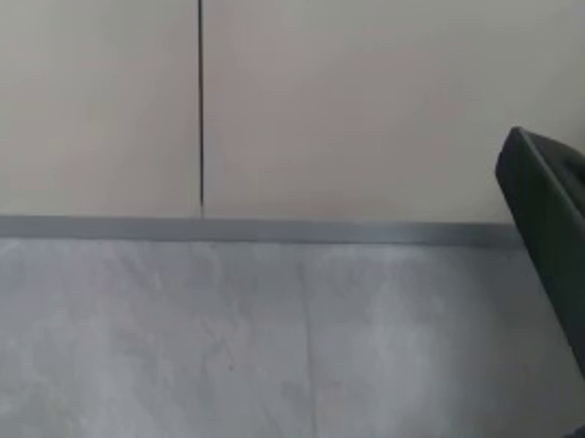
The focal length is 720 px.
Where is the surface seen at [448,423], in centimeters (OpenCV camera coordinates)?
(17.3, 23.1, 84.3)

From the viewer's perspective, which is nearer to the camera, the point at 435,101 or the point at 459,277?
the point at 435,101

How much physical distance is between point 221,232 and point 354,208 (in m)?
0.212

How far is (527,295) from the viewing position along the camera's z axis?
0.965m

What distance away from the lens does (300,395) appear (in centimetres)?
84.3

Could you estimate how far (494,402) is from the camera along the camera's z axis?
0.867 meters

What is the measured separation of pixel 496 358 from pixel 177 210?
426 mm

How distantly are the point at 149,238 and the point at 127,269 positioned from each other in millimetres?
55

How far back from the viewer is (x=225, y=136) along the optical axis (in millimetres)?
723

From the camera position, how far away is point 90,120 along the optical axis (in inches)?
27.19

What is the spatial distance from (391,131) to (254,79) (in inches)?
6.21

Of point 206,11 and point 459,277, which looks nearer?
point 206,11

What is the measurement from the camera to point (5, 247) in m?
0.930

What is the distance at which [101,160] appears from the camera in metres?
0.735

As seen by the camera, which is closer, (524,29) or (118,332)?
(524,29)

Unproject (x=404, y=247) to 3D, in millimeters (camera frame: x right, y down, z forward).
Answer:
(149, 37, 994)

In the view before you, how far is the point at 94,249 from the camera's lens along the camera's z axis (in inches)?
37.25

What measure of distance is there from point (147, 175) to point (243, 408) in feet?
0.958

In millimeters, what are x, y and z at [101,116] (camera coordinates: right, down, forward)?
(-190, -103, 686)

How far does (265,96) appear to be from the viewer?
68.3 centimetres

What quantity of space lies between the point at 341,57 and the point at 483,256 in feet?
1.480
